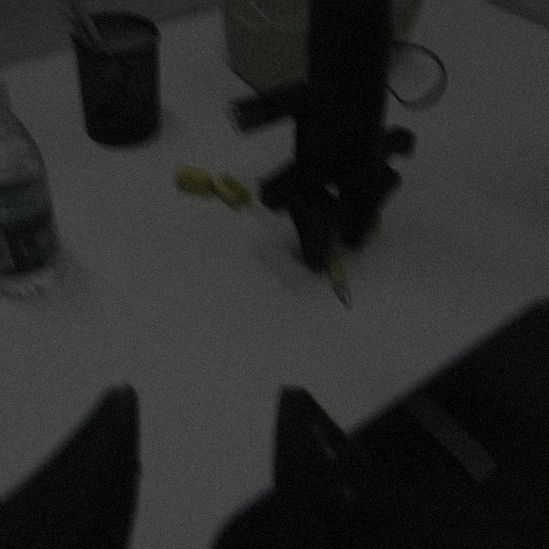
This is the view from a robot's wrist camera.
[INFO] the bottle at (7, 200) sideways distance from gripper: Left: 12.5 cm.
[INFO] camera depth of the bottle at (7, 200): 39.3 cm.
